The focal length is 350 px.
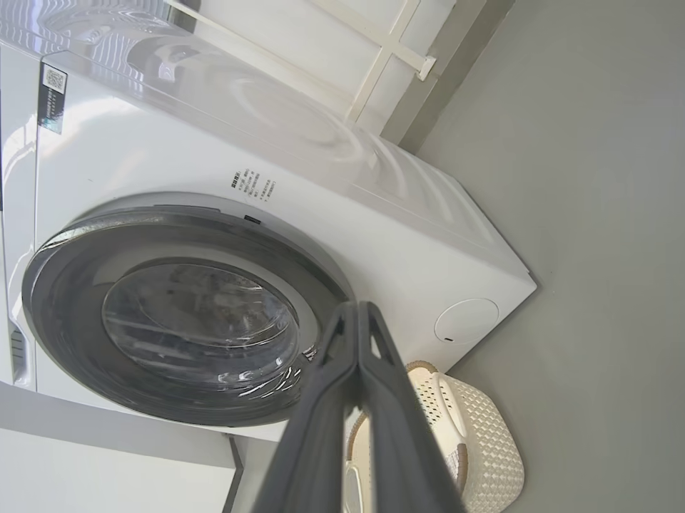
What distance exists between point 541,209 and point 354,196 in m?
0.355

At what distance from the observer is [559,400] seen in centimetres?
44.6

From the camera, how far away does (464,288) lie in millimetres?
502

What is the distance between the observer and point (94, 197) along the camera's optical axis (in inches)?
14.70

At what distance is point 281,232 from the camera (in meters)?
0.393

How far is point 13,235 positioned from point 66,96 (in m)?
0.189

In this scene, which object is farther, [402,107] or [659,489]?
[402,107]

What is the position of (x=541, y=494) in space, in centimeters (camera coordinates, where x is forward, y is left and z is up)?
(42.4, -24.8, -29.8)

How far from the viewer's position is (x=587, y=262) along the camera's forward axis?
0.473 metres

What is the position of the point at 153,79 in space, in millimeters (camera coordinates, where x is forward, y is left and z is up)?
(372, 204, 192)

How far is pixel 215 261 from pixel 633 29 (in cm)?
71.1

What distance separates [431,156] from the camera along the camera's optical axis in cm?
102.5

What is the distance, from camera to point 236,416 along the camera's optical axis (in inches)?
22.81

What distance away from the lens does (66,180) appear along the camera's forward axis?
14.34 inches

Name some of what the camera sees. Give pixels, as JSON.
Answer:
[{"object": "door", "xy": [61, 300]}]

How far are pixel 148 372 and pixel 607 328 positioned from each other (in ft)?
2.153

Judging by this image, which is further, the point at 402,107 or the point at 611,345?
the point at 402,107

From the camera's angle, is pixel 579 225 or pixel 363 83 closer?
pixel 579 225
